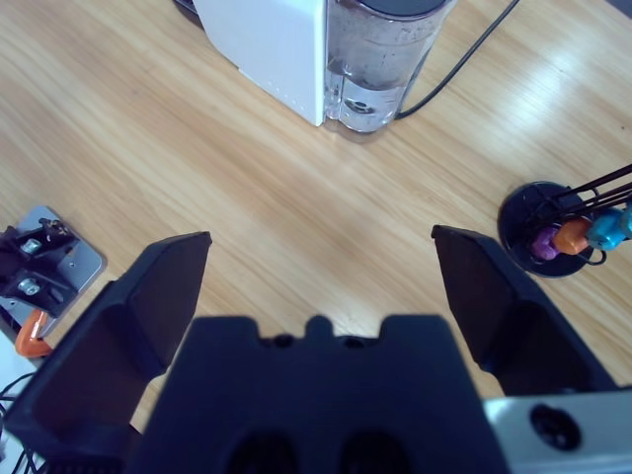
The camera is separated from pixel [84, 45] by thirty-seven centimetres.
The camera is separated from the distance at pixel [322, 253] by thirty-three centimetres.
The camera is separated from pixel [228, 273] by thirty-two centimetres.
